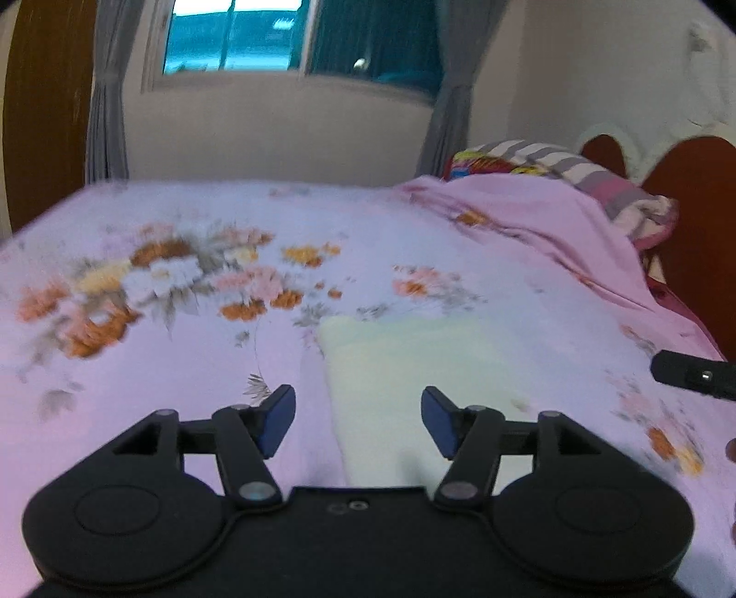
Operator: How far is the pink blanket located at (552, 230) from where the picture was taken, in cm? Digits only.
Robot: 69.0
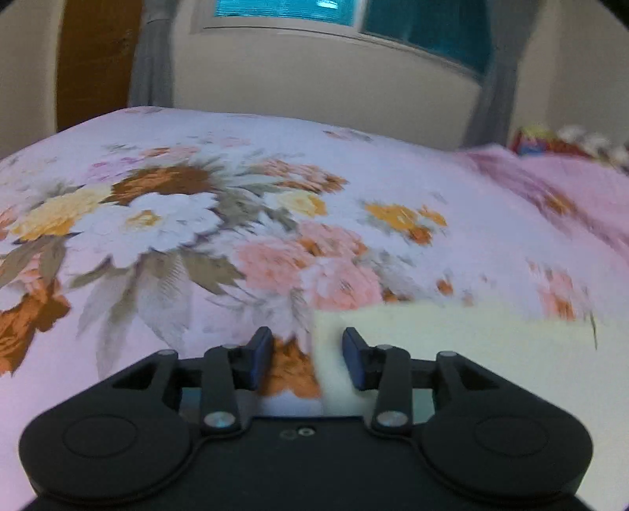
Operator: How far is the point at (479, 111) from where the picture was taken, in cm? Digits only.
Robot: 118.5
